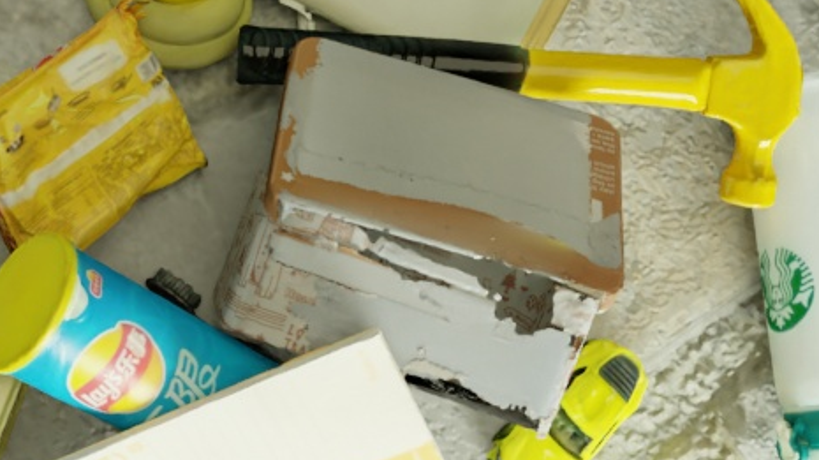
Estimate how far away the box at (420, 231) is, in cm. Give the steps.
Edge pixels: (259, 179), (620, 288)
Physical size ≈ 19.0 cm
Size in the image = √((620 - 259)² + (288 - 179)²) = 377 px
Focal length ≈ 1620 px
Distance = focal length × physical size / size in the image = 1620 × 19.0 / 377 = 81.6 cm
